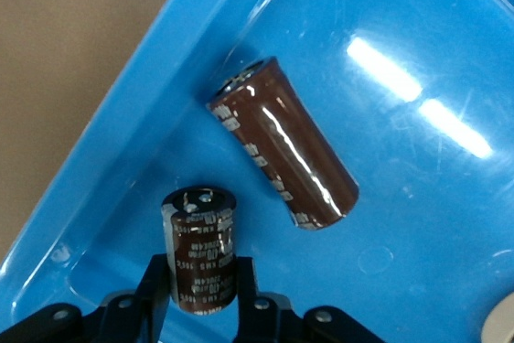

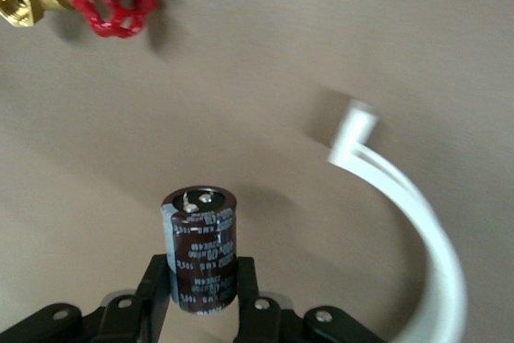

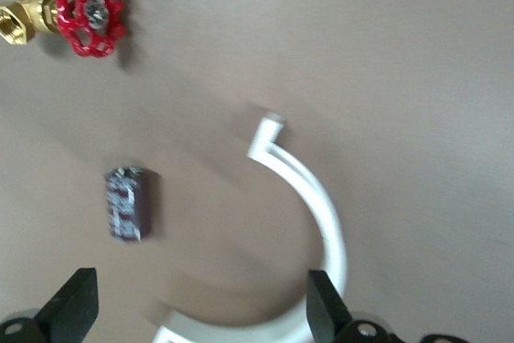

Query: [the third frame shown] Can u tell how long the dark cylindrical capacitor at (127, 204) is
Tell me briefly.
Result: Maybe 5.1 cm.
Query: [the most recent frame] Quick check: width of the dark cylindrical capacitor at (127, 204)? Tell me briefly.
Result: roughly 3.0 cm
